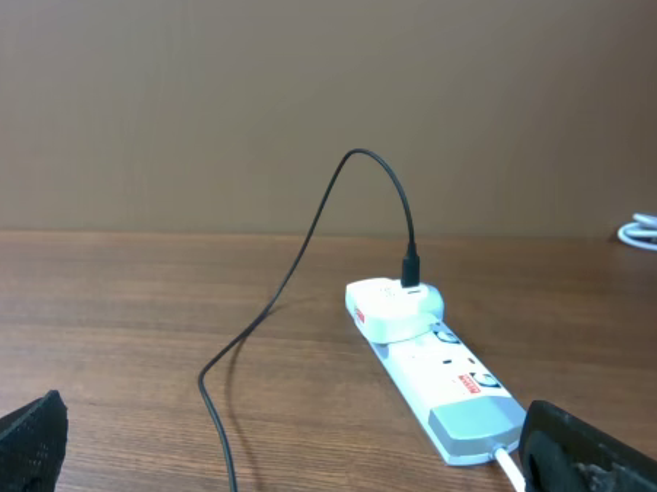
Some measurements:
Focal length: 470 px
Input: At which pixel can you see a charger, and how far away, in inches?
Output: x=395, y=309, 14.4 in
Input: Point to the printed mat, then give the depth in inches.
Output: not in this picture
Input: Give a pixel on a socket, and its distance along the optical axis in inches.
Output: x=433, y=366, 13.6 in
